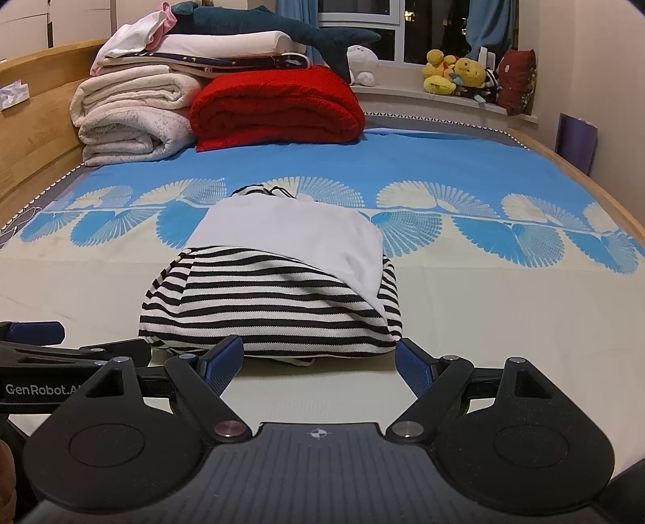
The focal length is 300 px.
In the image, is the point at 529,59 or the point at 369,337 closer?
the point at 369,337

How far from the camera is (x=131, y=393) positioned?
62mm

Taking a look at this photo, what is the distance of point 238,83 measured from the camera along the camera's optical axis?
774 mm

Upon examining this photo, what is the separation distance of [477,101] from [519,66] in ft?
1.049

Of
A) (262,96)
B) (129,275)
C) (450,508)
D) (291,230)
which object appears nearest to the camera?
(450,508)

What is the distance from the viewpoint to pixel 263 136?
898 millimetres

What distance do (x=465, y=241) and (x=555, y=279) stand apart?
0.597 ft

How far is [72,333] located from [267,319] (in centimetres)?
32.4

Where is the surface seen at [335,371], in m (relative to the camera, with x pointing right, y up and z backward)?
(0.015, -0.103, -0.297)

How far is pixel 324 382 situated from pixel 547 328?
313mm

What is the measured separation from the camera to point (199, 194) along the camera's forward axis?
2.099 feet

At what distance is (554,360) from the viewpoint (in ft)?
0.936

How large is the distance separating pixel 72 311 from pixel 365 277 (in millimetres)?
454

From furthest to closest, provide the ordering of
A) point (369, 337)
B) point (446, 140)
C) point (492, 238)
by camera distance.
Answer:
point (446, 140)
point (492, 238)
point (369, 337)

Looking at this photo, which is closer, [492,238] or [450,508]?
[450,508]

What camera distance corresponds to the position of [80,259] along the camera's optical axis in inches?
18.30

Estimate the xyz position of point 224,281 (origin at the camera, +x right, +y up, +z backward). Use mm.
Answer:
(-100, -11, -301)

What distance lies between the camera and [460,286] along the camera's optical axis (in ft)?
1.300

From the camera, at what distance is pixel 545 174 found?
780 mm

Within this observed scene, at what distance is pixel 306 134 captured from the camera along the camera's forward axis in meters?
0.894

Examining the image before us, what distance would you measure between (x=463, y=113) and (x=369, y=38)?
26.70 inches

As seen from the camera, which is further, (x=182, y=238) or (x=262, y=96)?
(x=262, y=96)

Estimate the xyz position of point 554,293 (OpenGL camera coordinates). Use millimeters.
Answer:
(372, -36, -374)
